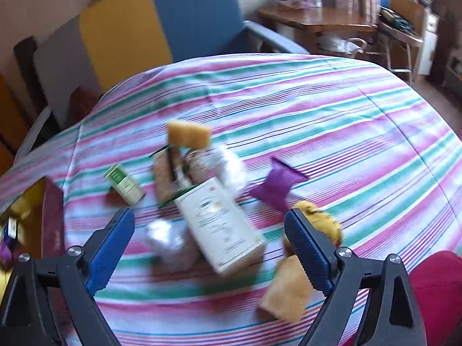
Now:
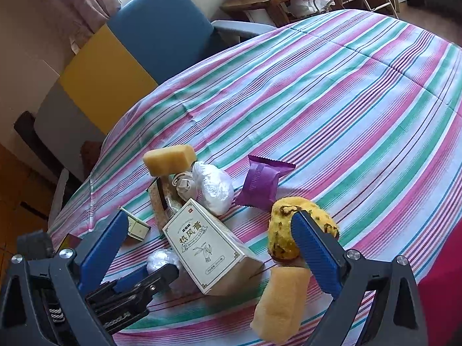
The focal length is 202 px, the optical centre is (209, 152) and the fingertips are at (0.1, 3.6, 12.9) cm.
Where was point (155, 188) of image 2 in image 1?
[163, 156]
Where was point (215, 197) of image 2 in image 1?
[233, 183]
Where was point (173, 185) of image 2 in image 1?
[185, 159]
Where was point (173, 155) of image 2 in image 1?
[197, 131]
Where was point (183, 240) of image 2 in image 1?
[200, 216]
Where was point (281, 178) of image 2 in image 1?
[294, 184]
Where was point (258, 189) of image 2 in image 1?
[278, 188]
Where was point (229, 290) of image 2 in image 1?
[230, 273]
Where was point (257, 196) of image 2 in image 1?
[273, 193]
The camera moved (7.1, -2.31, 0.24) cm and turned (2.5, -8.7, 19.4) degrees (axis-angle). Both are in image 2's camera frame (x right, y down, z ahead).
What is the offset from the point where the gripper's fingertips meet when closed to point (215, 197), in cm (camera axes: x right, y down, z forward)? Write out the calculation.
In image 1: (233, 183)
Lens distortion: small
With the camera's turn undone = (233, 183) rotated by (-2.5, 8.7, -19.4) degrees = (276, 178)
Shift in x = 276 - 215 = 61 px
Pixels from centre = 276 - 209 = 67 px
Depth = (focal length × move right - pixels from centre × move ahead) / shift = (202 × 7.1 - 67 × 0.24) / 61 = (1434.2 - 16.08) / 61 = 1418.12 / 61 = 23.2 cm
Right of the camera ≈ 0.7 cm
Down from the camera ≈ 5.3 cm
From the fingertips = (right, down, depth) - fingertips = (0.7, 5.3, 23.2) - (0.1, 3.6, 12.9) = (0.6, 1.7, 10.3) cm
Would the fingertips close on that exact spot? no
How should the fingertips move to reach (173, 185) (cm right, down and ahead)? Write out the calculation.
In image 1: (185, 159)
Lens distortion: small
With the camera's turn undone = (185, 159) rotated by (-2.5, 8.7, -19.4) degrees = (220, 170)
Shift in x = 220 - 173 = 47 px
Pixels from centre = 220 - 209 = 11 px
Depth = (focal length × move right - pixels from centre × move ahead) / shift = (202 × 7.1 - 11 × 0.24) / 47 = (1434.2 - 2.64) / 47 = 1431.56 / 47 = 30.5 cm
Right of the camera ≈ -5.5 cm
Down from the camera ≈ 5.1 cm
From the fingertips = (right, down, depth) - fingertips = (-5.5, 5.1, 30.5) - (0.1, 3.6, 12.9) = (-5.6, 1.5, 17.6) cm
Would the fingertips close on that exact spot? no
